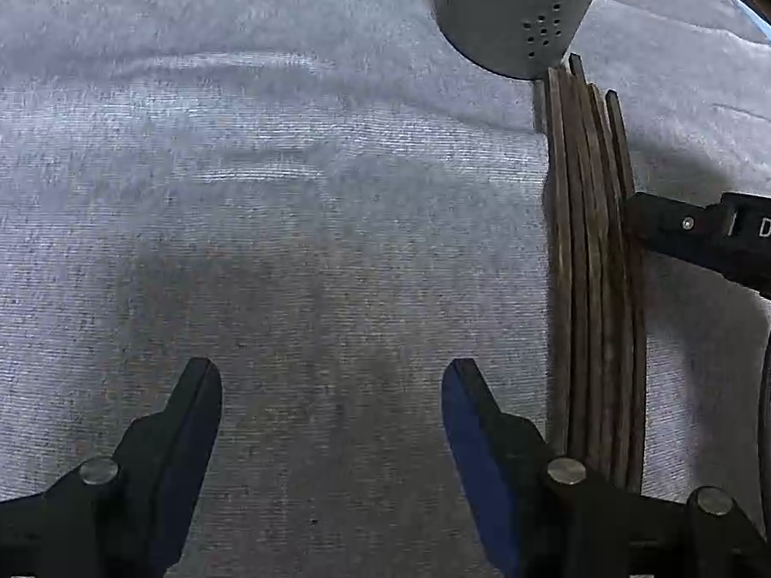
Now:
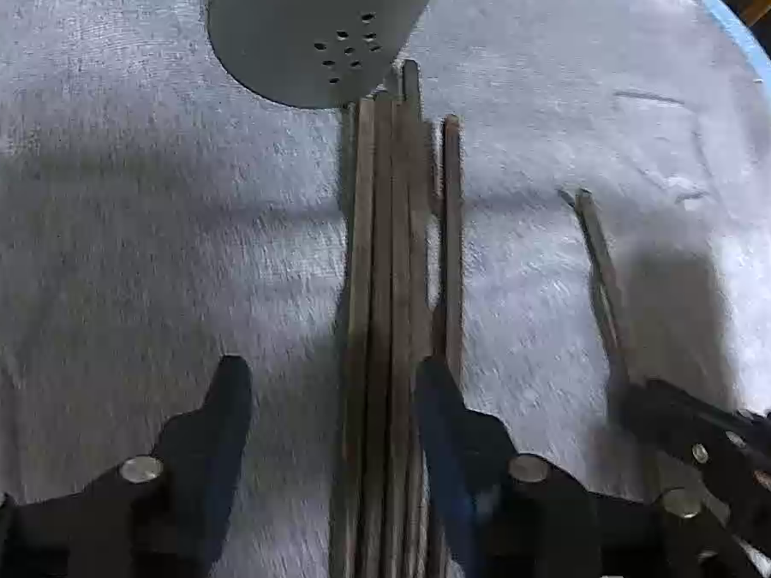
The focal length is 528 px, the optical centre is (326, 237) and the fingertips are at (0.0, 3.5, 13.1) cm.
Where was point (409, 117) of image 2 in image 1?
[578, 84]
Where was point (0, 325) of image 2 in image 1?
[315, 159]
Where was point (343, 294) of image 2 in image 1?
[548, 174]
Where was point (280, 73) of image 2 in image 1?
[496, 46]
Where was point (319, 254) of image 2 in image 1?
[532, 149]
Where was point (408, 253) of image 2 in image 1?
[587, 156]
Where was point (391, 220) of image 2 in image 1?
[575, 136]
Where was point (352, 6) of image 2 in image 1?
out of view
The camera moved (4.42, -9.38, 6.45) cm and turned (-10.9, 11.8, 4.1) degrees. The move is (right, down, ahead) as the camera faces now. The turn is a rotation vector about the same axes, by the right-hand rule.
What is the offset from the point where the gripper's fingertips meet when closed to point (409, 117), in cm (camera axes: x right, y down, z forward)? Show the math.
In image 1: (578, 84)
Lens distortion: too large to triangulate
Depth by eye ≈ 18.5 cm
Right of the camera = (x - centre x) * depth / focal length = (409 - 326) * 18.5 / 528 = 2.9 cm
Down from the camera = (y - centre y) * depth / focal length = (117 - 237) * 18.5 / 528 = -4.2 cm
Offset = (right, down, depth) - fingertips = (2.9, -4.2, 18.5) - (0.0, 3.5, 13.1) = (2.9, -7.7, 5.4) cm
Between the fingers? no
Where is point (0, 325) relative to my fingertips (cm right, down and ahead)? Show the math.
In image 1: (315, 159)
Lens distortion: large, but it has little effect on this depth
Without the rotation = (315, 159) rotated by (10.9, -11.8, -4.1) degrees = (191, 53)
Shift in y = 53 - 325 = -272 px
Pixels from centre = 53 - 237 = -184 px
Depth = (focal length * move down - pixels from centre * move ahead) / shift = (528 * (-9.38) - (-184) * 6.45) / (-272) = (-4952.64 - (-1186.8)) / (-272) = -3765.84 / (-272) = 13.8 cm
Right of the camera ≈ -10.0 cm
Down from the camera ≈ 2.7 cm
Offset = (right, down, depth) - fingertips = (-10.0, 2.7, 13.8) - (0.0, 3.5, 13.1) = (-10.0, -0.8, 0.7) cm
Between the fingers? no
